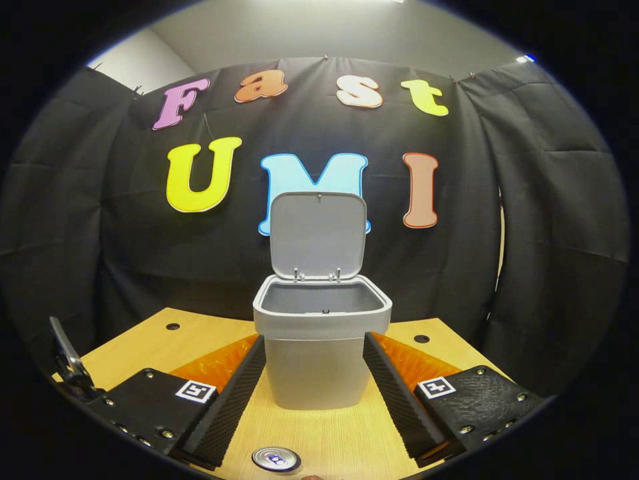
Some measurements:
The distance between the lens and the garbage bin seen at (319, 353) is 26 cm.
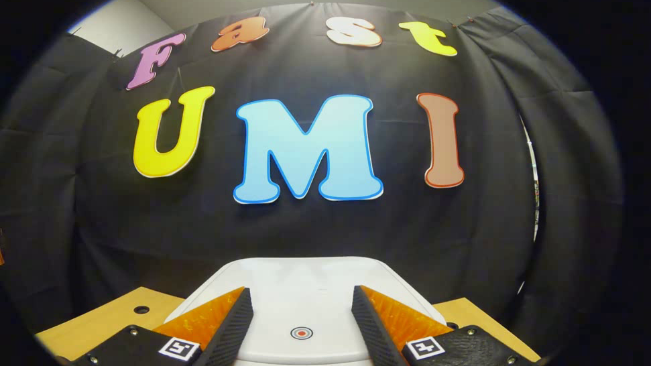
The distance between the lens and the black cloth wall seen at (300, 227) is 46 cm.
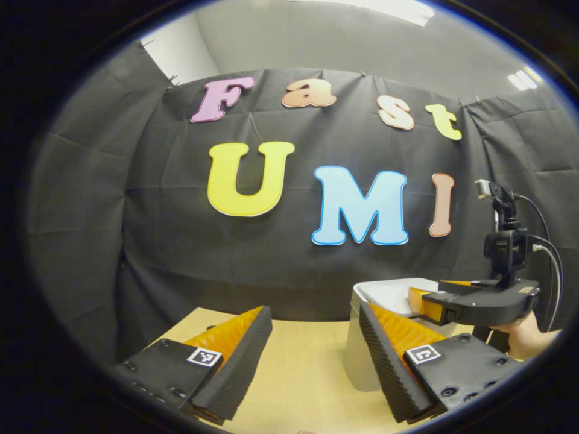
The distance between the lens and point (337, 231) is 73 cm.
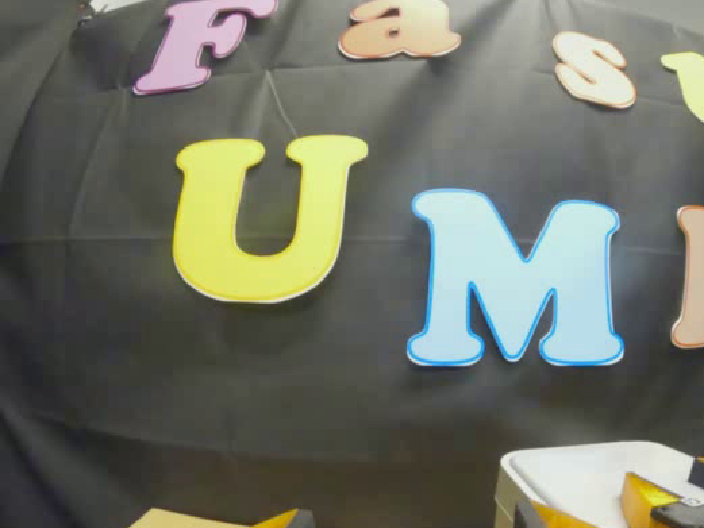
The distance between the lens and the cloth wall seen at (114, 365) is 79 cm.
